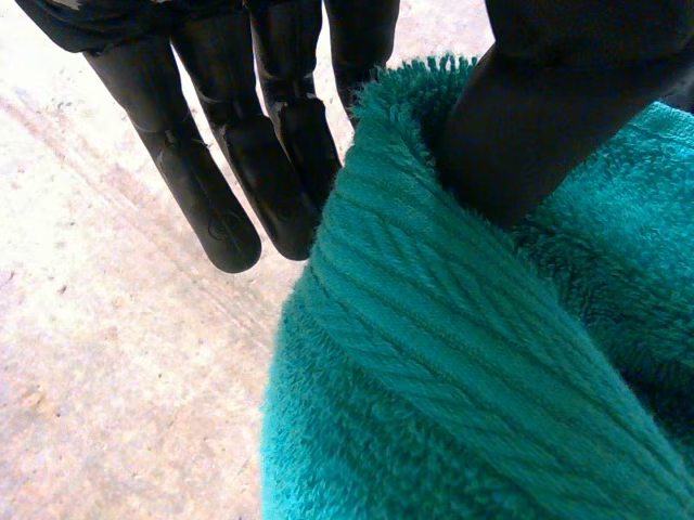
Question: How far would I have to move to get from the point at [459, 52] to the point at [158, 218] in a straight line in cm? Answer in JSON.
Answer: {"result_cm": 73.1}

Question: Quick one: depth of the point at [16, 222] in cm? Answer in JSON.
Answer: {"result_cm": 55.5}

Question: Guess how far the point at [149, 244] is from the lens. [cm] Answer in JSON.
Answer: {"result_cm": 61.4}

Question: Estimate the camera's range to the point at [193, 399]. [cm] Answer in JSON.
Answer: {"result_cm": 59.5}

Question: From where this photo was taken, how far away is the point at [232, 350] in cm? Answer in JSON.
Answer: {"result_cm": 62.9}

